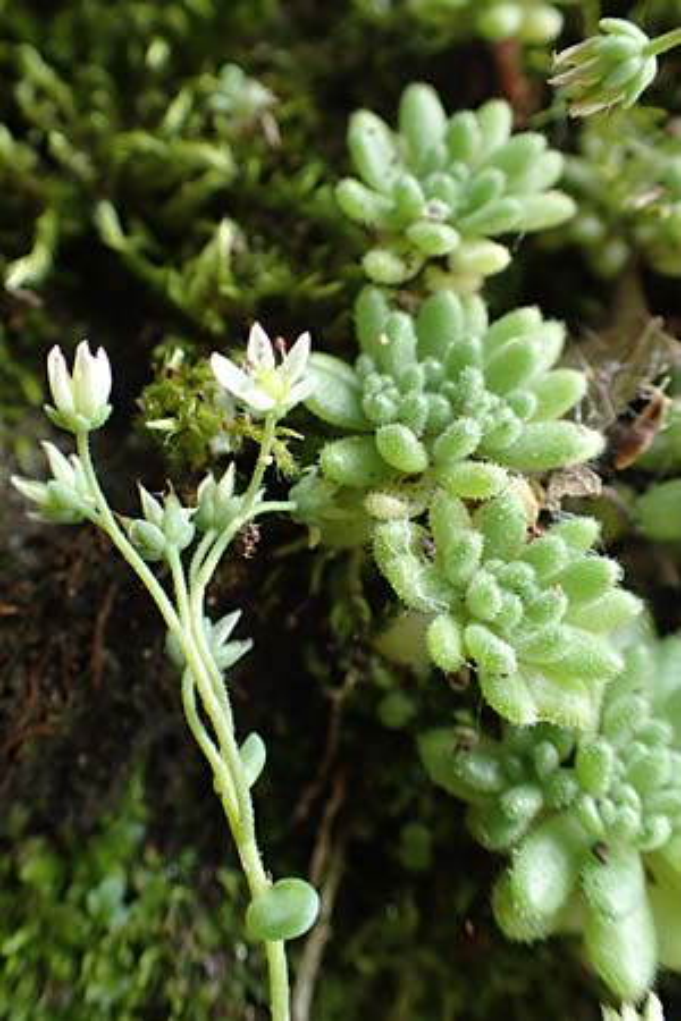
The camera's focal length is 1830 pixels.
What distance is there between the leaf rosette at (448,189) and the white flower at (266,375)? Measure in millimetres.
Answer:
In the real scene, the leaf rosette at (448,189) and the white flower at (266,375) are separated by 34 millimetres, point to point.
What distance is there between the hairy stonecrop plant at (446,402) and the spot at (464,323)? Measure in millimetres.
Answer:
In the real scene, the hairy stonecrop plant at (446,402) and the spot at (464,323) are separated by 11 millimetres, point to point.
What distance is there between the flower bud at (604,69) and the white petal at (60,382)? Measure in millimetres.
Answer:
In the real scene, the flower bud at (604,69) and the white petal at (60,382) are separated by 47 millimetres, point to point.
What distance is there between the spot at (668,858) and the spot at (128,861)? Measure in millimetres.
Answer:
In the real scene, the spot at (668,858) and the spot at (128,861) are separated by 49 millimetres, point to point.
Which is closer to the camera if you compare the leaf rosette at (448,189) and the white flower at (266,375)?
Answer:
In this photo, of the leaf rosette at (448,189) and the white flower at (266,375), the one closer to the camera is the white flower.
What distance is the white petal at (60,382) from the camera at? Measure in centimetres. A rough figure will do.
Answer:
Measured from the camera, the white petal at (60,382) is 13 centimetres away.
